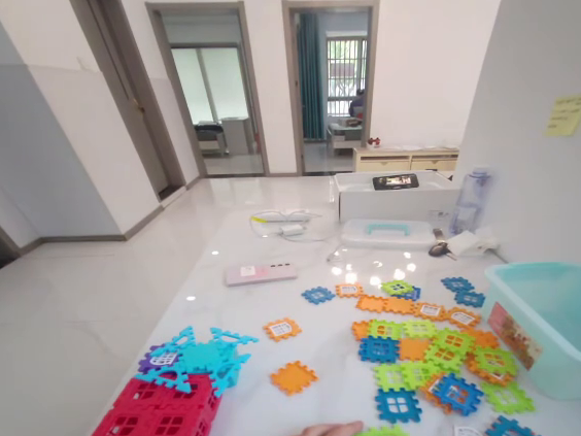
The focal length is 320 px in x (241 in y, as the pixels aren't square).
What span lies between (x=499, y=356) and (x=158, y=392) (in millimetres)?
451

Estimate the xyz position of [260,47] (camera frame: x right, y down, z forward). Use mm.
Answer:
(-251, -2166, 3744)

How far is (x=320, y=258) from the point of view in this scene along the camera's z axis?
734 millimetres

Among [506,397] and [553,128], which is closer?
[506,397]

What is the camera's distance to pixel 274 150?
13.686 feet

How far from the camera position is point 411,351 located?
40.8 cm

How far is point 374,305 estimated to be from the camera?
541 millimetres

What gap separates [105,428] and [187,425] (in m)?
0.087

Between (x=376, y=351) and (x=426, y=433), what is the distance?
0.473ft

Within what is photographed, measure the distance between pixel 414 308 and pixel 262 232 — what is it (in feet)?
1.660

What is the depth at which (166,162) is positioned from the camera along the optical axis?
408.3 cm

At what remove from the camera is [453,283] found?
0.592 metres

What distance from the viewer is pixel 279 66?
148.07 inches

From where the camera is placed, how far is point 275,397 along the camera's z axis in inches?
14.31

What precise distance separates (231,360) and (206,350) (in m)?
0.042

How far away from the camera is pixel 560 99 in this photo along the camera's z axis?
1.846 ft

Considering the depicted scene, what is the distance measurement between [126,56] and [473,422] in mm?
3857

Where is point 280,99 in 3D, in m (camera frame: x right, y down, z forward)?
(-0.068, -1.637, 3.917)

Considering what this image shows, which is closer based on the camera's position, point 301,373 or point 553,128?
point 301,373

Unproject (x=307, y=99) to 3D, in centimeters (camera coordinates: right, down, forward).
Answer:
(41.6, -304.6, 717.4)
